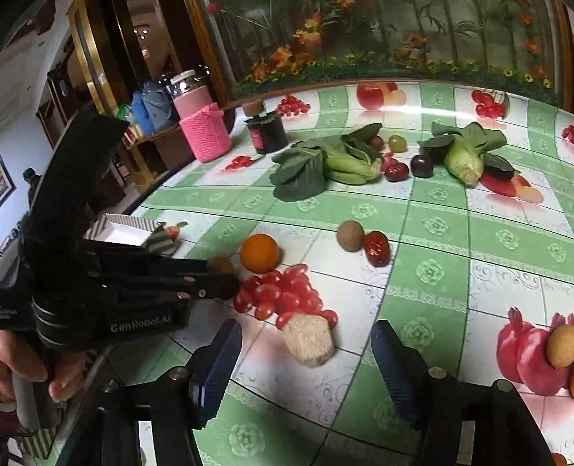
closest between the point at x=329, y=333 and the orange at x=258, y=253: The point at x=329, y=333
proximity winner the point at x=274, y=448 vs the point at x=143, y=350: The point at x=274, y=448
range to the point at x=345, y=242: 0.182 m
